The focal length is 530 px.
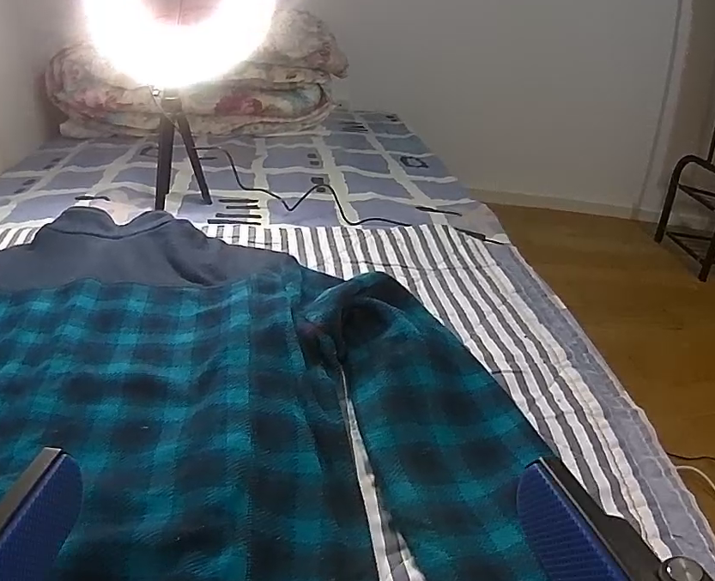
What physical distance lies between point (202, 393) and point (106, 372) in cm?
9.4

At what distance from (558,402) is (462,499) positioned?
171 mm

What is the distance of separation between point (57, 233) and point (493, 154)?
1.745 metres

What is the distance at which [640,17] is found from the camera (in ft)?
5.885

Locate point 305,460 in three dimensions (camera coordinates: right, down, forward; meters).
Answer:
(-0.036, 0.121, 0.360)

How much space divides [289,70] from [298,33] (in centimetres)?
10.3

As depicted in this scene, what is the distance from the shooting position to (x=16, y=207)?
742mm

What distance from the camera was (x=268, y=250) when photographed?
64.6cm

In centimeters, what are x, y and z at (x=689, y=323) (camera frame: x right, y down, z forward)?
(110.8, 10.5, 149.6)

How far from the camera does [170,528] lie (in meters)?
0.287

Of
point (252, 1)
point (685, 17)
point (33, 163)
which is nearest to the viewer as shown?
point (252, 1)

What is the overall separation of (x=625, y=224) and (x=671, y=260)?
1.090ft

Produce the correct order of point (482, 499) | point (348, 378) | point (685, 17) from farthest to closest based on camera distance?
point (685, 17) > point (348, 378) > point (482, 499)

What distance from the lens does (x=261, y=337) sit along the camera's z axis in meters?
0.467

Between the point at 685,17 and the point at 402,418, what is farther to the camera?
the point at 685,17

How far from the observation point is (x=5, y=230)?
635 mm

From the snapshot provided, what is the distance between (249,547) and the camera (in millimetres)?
285

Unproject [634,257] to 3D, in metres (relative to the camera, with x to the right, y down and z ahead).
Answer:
(1.098, -0.132, 1.873)

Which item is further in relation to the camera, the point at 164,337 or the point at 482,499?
the point at 164,337

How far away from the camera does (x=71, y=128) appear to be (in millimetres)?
1116

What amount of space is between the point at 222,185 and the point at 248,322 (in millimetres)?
480

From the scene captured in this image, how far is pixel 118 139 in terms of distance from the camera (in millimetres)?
1127

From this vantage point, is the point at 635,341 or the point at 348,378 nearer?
the point at 348,378
